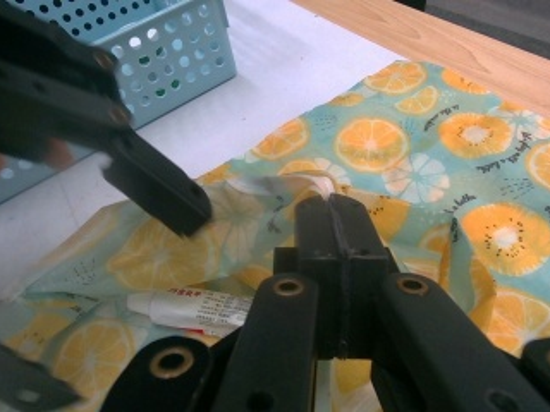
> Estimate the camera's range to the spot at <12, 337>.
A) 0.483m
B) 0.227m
B
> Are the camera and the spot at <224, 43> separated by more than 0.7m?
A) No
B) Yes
A
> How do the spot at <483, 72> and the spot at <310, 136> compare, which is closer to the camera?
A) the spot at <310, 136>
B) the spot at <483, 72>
A
